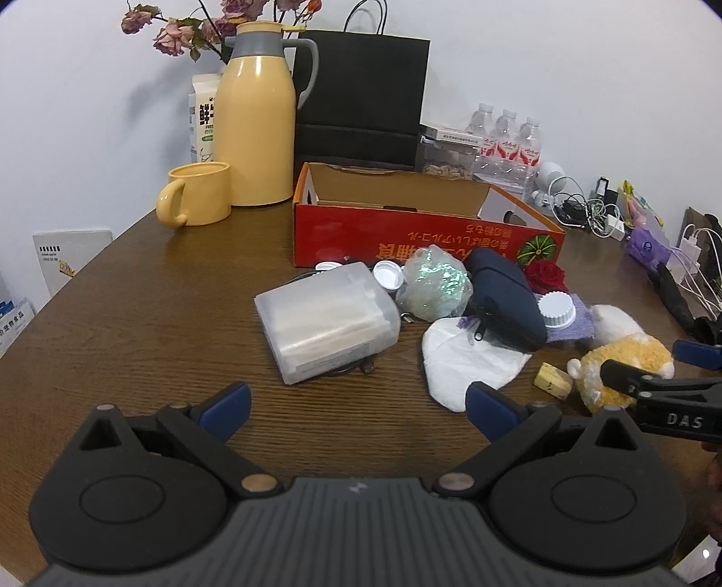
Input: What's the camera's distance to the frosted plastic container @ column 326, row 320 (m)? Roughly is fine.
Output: 0.21 m or so.
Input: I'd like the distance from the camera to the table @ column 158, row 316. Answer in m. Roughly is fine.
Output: 0.26 m from the camera.
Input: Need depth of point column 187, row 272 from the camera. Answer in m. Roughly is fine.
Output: About 0.33 m from the camera.
